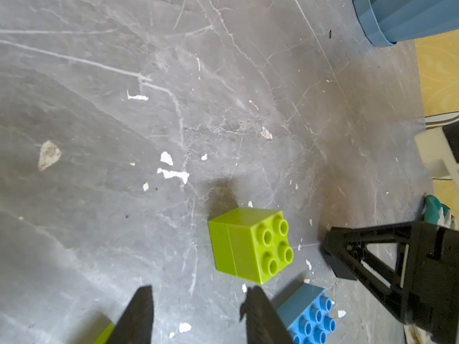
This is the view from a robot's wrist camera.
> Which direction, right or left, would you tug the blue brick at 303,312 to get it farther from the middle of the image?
right
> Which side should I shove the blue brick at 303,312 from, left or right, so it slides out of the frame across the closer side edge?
left
